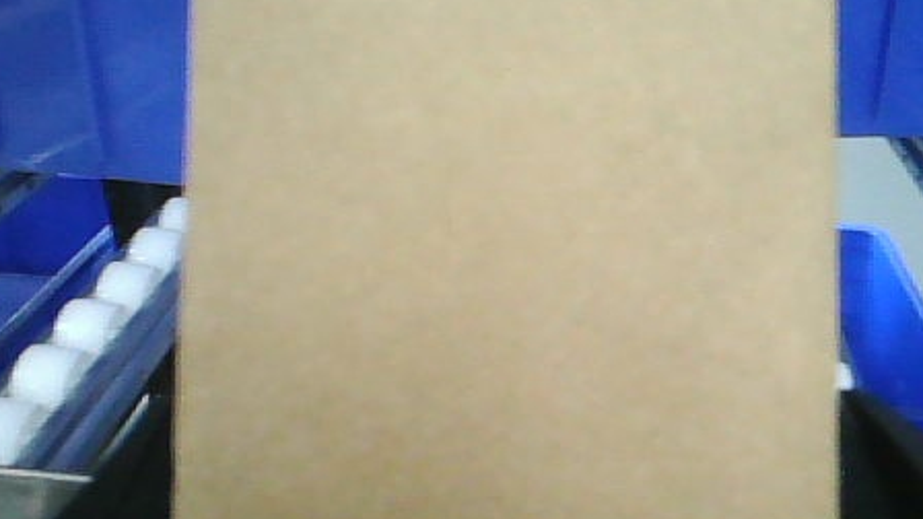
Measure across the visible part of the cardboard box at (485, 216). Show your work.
True span ≈ 4.9 cm
Opposite edges: (192, 216), (835, 216)
Span in the image = 835 - 192 = 643 px
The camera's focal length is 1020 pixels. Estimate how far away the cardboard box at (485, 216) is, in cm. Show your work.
Distance = focal length × true span / span in the image = 1020 × 4.9 / 643 = 7.8 cm
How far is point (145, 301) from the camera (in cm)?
47.5
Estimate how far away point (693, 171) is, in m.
0.077
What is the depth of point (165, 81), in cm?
54.3
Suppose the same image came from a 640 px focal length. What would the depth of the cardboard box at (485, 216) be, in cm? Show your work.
Distance = focal length × true span / span in the image = 640 × 4.9 / 643 = 4.9 cm
